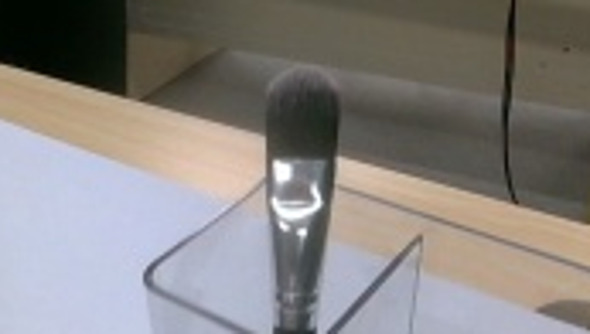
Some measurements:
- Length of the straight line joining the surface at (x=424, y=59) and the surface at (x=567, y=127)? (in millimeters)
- Around 320 mm.
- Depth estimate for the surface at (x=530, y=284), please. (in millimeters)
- I'd say 180 mm.
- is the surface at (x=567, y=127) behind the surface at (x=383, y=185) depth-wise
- Yes.
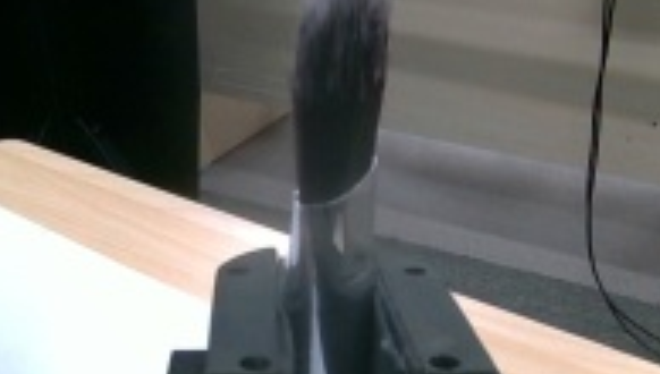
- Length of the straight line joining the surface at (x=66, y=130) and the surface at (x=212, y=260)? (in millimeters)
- Around 1209 mm.
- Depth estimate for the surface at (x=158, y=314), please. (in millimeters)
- I'd say 349 mm.
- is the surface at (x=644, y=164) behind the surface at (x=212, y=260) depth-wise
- Yes.
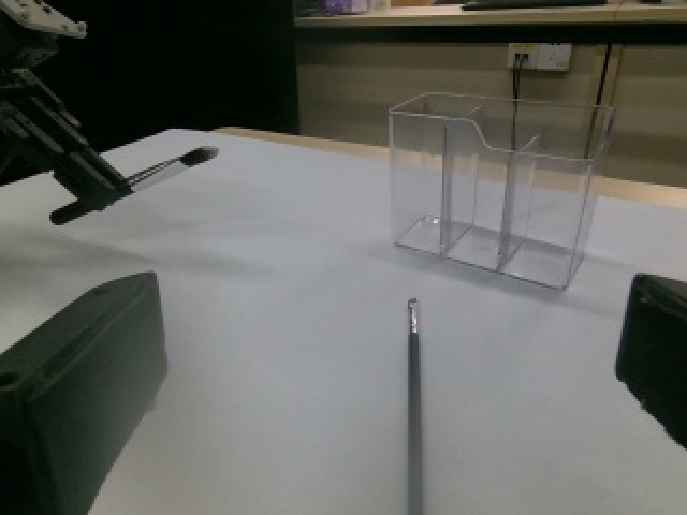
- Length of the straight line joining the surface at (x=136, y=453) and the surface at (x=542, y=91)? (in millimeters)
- Around 1469 mm.
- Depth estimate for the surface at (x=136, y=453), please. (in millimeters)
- I'd say 209 mm.
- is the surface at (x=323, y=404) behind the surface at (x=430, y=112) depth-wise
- No.
